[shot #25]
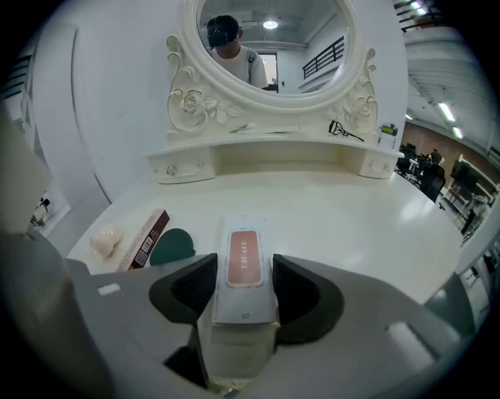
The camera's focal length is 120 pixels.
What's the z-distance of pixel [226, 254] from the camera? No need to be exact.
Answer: 10 cm
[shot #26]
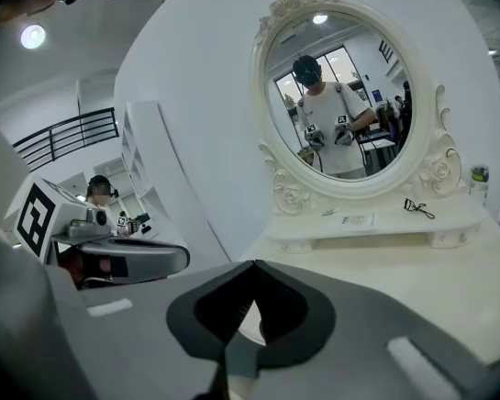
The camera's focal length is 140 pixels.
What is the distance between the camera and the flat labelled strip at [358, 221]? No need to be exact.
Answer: 34 cm
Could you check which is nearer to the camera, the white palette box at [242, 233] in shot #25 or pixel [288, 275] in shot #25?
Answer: pixel [288, 275] in shot #25
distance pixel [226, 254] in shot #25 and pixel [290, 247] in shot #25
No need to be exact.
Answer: 7 cm
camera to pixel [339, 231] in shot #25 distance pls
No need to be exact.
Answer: 13 cm
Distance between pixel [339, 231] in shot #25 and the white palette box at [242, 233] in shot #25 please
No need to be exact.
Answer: 13 cm
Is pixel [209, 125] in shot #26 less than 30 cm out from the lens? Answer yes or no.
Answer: no
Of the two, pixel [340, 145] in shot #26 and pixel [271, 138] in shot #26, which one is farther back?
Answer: pixel [271, 138] in shot #26
